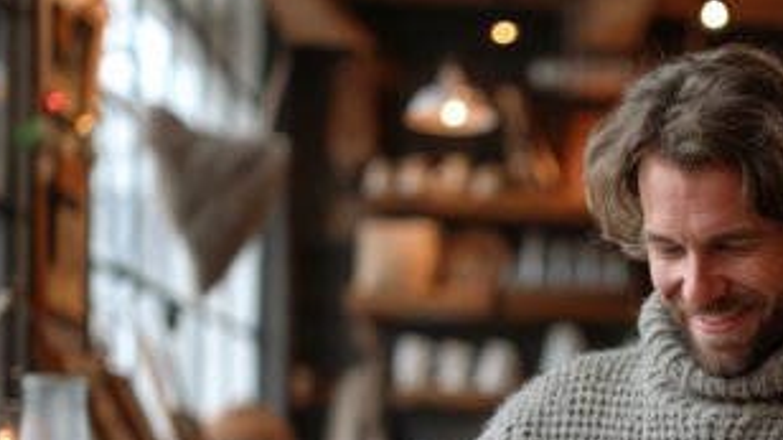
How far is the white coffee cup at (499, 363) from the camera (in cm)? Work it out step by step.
Edge pixels: (496, 337), (496, 397)
Real span ~ 21.3 cm
Span in the image = 397 - 337 = 60 px
Focal length ~ 1940 px
Depth = focal length * real span / span in the image = 1940 * 21.3 / 60 = 688.7 cm
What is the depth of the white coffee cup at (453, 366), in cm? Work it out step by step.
Edge pixels: (453, 338), (453, 394)
Real span ~ 20.2 cm
Span in the image = 394 - 338 = 56 px
Depth = focal length * real span / span in the image = 1940 * 20.2 / 56 = 699.8 cm
